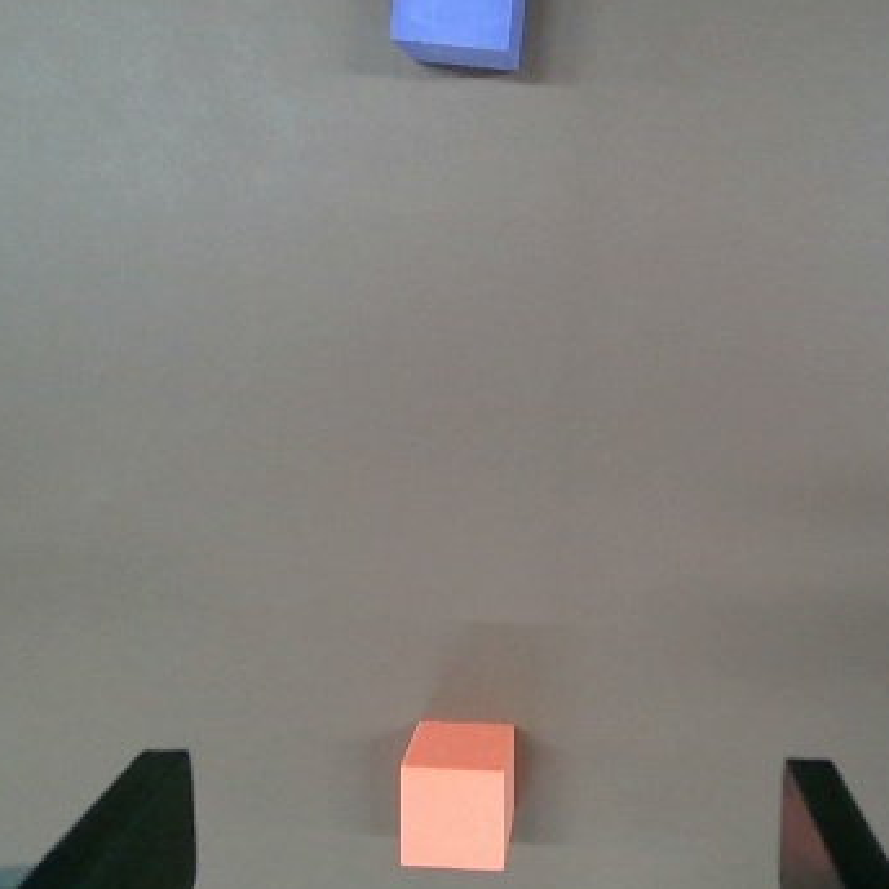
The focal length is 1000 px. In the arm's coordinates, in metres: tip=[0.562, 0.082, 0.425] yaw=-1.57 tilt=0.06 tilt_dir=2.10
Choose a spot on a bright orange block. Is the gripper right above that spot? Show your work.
Bright orange block: pixel (461, 763)
Going straight down, the gripper lands at: (572, 409)
Error right in the image ≈ -0.064 m
Error up in the image ≈ -0.201 m
Image right, in the arm's axes = (cos(yaw), sin(yaw)) = (cos(-1.57), sin(-1.57)) = (0.001, -1.000)
Image up, in the arm's axes = (-sin(yaw), cos(yaw)) = (1.000, 0.001)
Move = error right × image right + error up × image up = -0.064 × (0.001, -1.000) + (-0.201) × (1.000, 0.001) = (-0.201, 0.064) m
New position = tip + move = (0.562, 0.082) + (-0.201, 0.064) = (0.361, 0.146) m
Length of the move = √((-0.201)² + 0.064²) = 0.211 m
Lined up (within 0.02 m)? 0.211 ≥ 0.02, so no
